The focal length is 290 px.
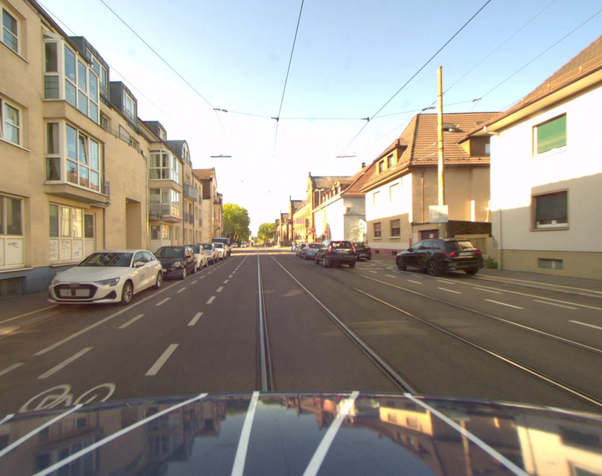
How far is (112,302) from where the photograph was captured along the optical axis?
20.7 feet

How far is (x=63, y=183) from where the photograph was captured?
28.4ft

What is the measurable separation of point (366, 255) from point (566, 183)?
1361 cm

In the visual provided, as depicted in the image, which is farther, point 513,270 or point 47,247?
point 513,270

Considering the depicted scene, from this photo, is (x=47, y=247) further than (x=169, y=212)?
No

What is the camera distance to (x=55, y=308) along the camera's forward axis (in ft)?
19.3

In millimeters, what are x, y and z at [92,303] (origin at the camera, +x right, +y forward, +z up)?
(-4781, 6029, -1505)

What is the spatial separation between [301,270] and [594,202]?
1138 cm

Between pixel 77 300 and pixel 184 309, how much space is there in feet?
7.98

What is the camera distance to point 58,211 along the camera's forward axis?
9.37m

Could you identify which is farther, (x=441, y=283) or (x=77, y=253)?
(x=441, y=283)

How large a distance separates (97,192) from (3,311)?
5791mm

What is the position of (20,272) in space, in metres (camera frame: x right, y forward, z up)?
(-8.45, 7.60, -1.03)

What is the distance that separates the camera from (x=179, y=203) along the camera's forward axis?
75.3 ft

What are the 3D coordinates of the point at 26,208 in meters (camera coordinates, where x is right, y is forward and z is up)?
(-8.35, 7.77, 0.91)

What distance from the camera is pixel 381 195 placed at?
2848cm

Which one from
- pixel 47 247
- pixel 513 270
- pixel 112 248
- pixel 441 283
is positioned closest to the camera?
pixel 47 247

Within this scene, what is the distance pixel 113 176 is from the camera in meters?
13.7

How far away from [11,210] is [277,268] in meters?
13.1

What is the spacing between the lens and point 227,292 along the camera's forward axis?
970cm

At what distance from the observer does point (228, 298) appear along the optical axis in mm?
8720

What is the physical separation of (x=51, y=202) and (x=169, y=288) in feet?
16.1

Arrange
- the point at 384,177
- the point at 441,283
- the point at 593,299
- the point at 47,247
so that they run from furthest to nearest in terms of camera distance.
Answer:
the point at 384,177
the point at 441,283
the point at 593,299
the point at 47,247
